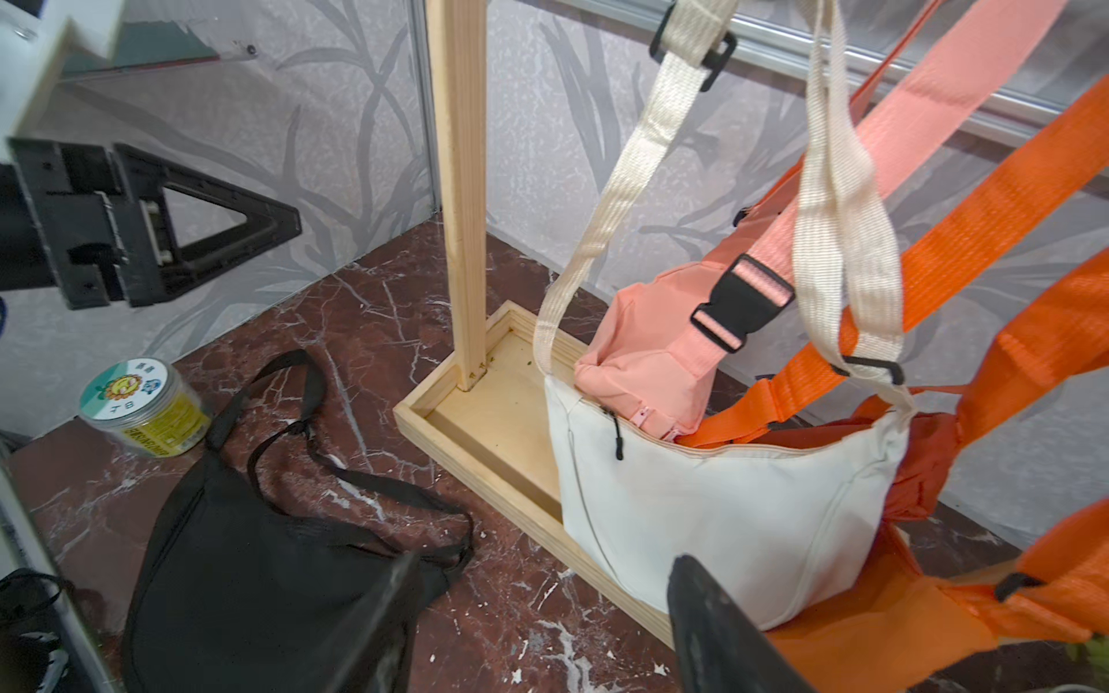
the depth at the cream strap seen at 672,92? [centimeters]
Its depth is about 21.9 centimeters.
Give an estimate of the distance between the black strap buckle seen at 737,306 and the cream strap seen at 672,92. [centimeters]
My estimate is 13.5 centimeters.
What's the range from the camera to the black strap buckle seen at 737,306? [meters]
That's 0.271 meters.
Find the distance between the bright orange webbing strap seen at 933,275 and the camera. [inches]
8.4 inches from the camera.
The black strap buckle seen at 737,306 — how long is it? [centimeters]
Roughly 6.2 centimeters at its longest.
